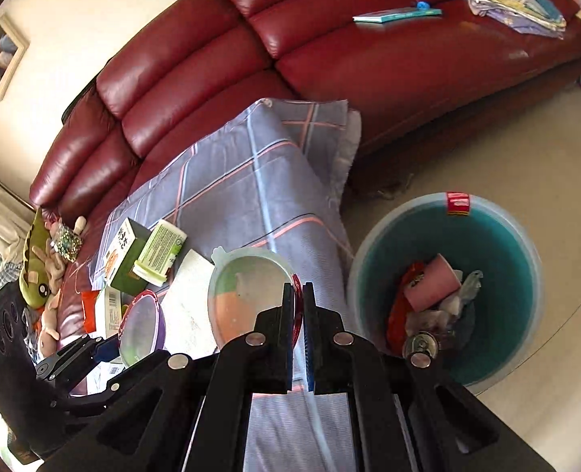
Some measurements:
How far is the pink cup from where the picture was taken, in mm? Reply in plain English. It's 331 mm away.
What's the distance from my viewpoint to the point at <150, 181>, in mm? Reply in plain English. About 598 mm.
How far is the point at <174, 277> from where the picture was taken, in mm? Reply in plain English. About 333 mm from the camera.
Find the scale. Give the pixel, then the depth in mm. I can't see the scale here.
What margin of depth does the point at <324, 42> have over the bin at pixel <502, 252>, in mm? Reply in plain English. Roughly 427 mm.
